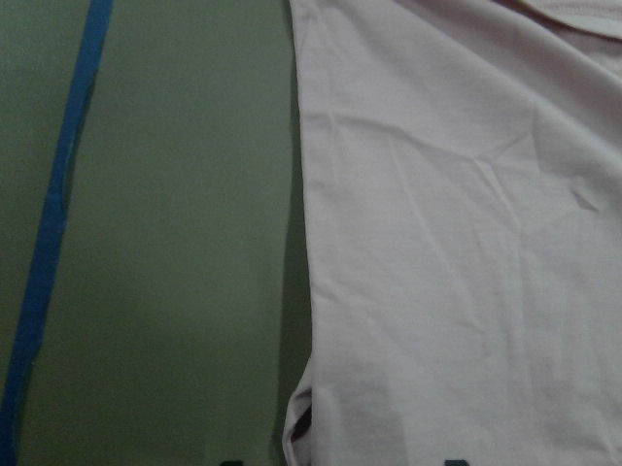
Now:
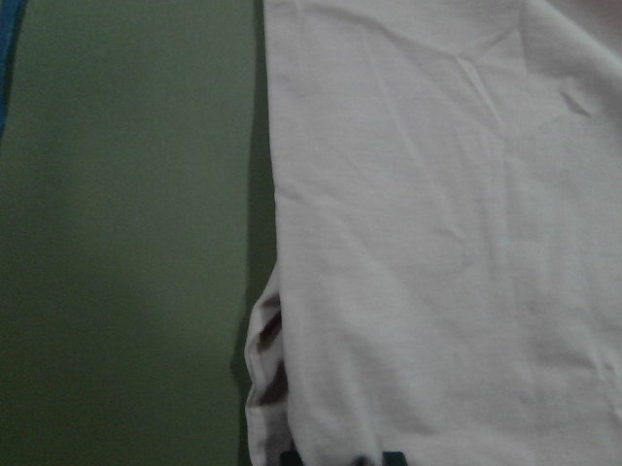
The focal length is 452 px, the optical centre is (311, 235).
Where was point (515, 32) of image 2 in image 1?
[528, 136]
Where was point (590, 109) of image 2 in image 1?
[598, 206]
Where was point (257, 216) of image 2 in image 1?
[296, 310]
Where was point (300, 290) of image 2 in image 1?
[337, 382]
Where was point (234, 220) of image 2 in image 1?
[276, 315]
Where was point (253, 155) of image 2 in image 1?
[292, 255]
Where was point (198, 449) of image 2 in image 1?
out of view
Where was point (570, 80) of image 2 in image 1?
[579, 179]
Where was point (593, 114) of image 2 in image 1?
[601, 210]
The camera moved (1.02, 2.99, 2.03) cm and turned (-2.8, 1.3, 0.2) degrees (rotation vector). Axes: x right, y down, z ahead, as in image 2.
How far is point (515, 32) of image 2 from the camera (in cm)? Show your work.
In image 1: (528, 136)
Lens distortion: small
Corrected for the turn = (528, 136) rotated by (2.8, -1.3, -0.2) degrees = (518, 113)
Parallax in y = 113 - 32 = 81 px
Pixels from centre = 113 - 235 = -122 px
Depth = (focal length * move down - pixels from centre * move ahead) / parallax = (452 * 2.99 - (-122) * 2.03) / 81 = (1351.48 - (-247.66)) / 81 = 1599.14 / 81 = 19.7 cm
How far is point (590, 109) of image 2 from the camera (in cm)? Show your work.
In image 1: (598, 206)
Lens distortion: small
Corrected for the turn = (598, 206) rotated by (2.8, -1.3, -0.2) degrees = (585, 183)
Parallax in y = 183 - 109 = 74 px
Pixels from centre = 183 - 235 = -52 px
Depth = (focal length * move down - pixels from centre * move ahead) / parallax = (452 * 2.99 - (-52) * 2.03) / 74 = (1351.48 - (-105.56)) / 74 = 1457.04 / 74 = 19.7 cm
